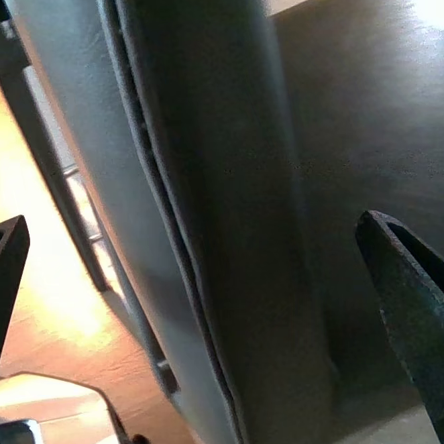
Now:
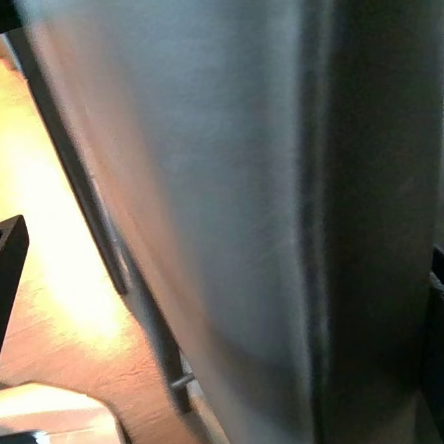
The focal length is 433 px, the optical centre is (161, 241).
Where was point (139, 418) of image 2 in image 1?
[128, 404]
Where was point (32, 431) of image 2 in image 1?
[24, 420]
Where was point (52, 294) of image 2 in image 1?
[36, 291]
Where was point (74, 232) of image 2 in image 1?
[56, 229]
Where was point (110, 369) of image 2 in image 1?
[97, 360]
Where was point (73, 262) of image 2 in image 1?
[56, 258]
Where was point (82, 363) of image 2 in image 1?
[68, 356]
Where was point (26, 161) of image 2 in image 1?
[5, 161]
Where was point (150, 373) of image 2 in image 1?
[136, 362]
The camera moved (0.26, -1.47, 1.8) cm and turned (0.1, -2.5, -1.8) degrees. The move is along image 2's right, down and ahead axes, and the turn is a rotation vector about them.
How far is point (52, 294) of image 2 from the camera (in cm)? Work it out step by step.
Same point in image 1: (36, 291)
Lens distortion: small
Corrected for the turn = (36, 291) rotated by (-0.1, 2.5, 1.8) degrees = (55, 288)
Shift in y = 288 − 294 = -6 px, too small to triangulate
Estimated depth ≈ 103.9 cm
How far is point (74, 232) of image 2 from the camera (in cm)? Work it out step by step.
Same point in image 1: (56, 229)
Lens distortion: small
Corrected for the turn = (56, 229) rotated by (-0.1, 2.5, 1.8) degrees = (76, 227)
Shift in y = 227 − 232 = -5 px, too small to triangulate
Estimated depth ≈ 118.9 cm
